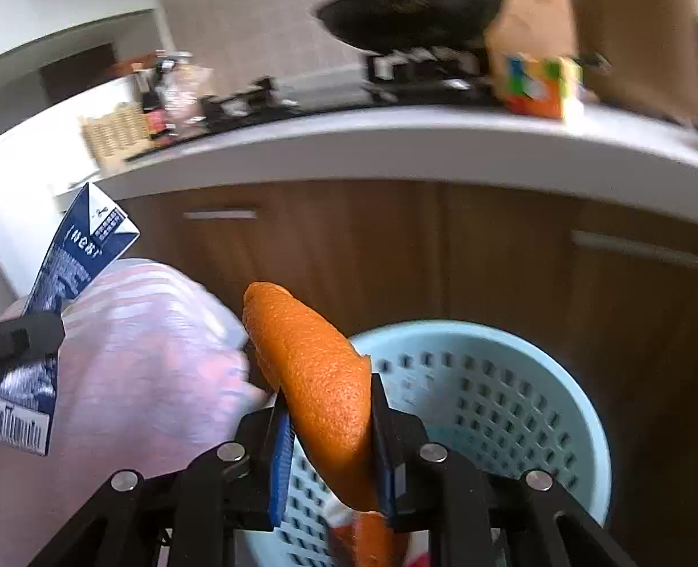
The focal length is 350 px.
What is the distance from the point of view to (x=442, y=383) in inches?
13.36

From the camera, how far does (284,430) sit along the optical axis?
90mm

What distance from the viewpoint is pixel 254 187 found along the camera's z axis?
408mm

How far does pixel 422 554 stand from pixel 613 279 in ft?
1.076

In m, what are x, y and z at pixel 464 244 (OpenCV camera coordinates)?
(0.114, -0.039, 0.334)

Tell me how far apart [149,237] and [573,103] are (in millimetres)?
695

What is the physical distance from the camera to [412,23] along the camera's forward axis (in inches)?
14.10

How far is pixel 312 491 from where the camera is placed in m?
0.292

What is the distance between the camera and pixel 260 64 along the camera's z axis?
0.880 m

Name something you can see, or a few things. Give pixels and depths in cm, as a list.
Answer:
- pale blue perforated plastic basket (504,388): 29.8 cm
- curved orange peel (322,382): 9.8 cm

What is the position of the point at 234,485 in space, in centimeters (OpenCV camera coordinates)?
(-2.6, 4.6, 6.8)

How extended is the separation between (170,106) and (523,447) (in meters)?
1.174

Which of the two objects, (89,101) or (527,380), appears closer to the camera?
(527,380)

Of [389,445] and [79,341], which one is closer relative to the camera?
[389,445]

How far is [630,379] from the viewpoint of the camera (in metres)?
0.316

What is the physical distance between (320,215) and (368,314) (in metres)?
0.149

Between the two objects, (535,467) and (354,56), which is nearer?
(535,467)

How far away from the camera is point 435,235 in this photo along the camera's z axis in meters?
0.344
